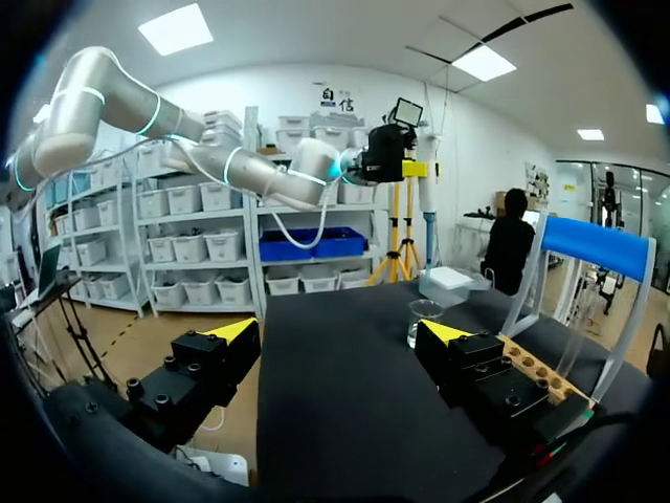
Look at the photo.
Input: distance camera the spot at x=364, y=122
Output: 2148 mm.
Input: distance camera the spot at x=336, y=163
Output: 512 mm.
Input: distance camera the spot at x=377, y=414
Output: 235 mm.
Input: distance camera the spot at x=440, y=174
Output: 2461 mm.
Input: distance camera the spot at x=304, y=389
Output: 284 mm.
